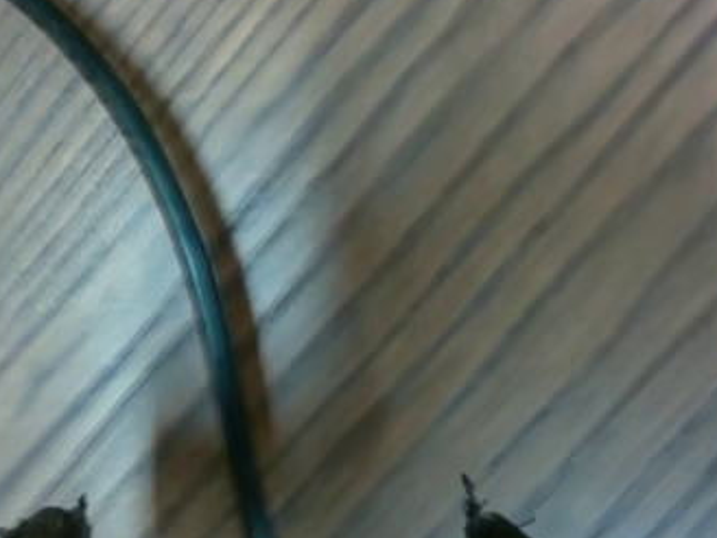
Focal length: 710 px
[INFO] depth reading for the point at 156,318: 12.6 cm
[INFO] range to the point at 652,42: 12.4 cm
[INFO] camera depth of the point at 534,261: 12.5 cm
